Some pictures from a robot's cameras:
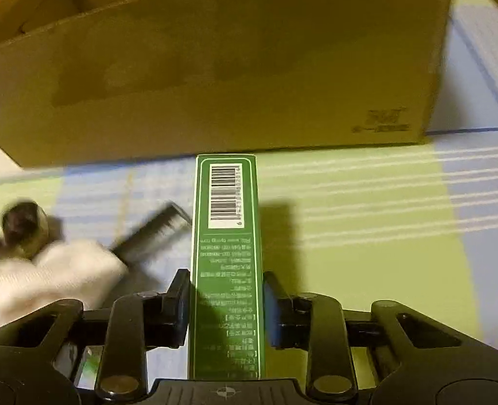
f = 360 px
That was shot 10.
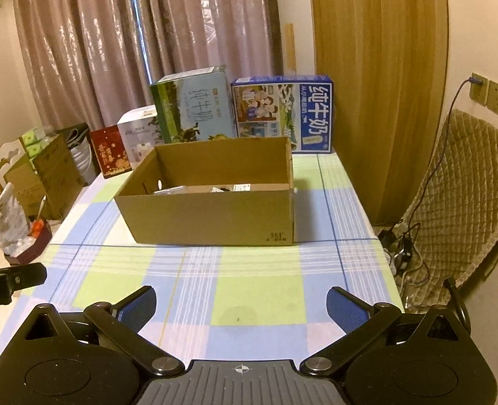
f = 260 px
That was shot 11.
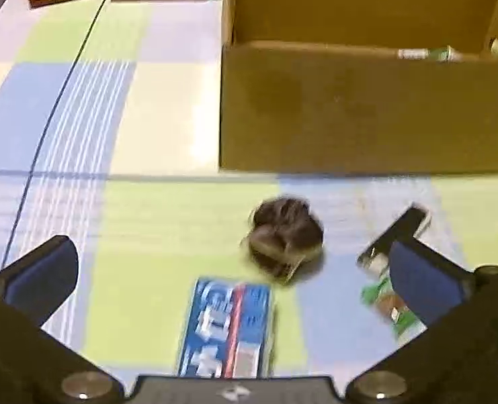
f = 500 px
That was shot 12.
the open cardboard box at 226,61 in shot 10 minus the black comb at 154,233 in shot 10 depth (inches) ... -1.9
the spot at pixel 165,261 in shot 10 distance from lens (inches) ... 8.9
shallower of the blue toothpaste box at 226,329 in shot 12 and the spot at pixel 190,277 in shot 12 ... blue toothpaste box at 226,329 in shot 12
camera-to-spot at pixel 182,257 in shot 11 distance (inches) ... 19.3
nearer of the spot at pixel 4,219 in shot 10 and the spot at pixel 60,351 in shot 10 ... spot at pixel 60,351 in shot 10
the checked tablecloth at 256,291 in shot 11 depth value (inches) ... 16.3
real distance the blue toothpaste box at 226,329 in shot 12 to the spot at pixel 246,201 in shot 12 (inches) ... 5.4
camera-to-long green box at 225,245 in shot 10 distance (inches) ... 5.4
